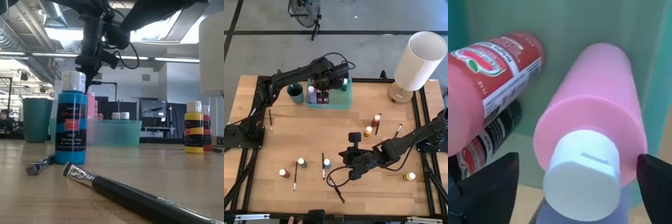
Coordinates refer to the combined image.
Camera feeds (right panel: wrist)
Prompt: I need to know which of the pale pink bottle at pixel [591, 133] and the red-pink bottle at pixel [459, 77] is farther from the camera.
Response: That would be the red-pink bottle.

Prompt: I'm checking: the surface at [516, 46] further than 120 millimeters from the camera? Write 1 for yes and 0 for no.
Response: 1

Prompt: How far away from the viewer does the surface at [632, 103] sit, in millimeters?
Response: The surface at [632, 103] sits about 117 millimeters away.

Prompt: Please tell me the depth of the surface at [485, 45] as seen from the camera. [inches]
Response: Depth: 6.6 inches.

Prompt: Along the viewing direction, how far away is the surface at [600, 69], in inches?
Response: 5.7 inches, roughly.

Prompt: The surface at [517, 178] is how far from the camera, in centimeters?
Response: 10.1 centimeters or so.

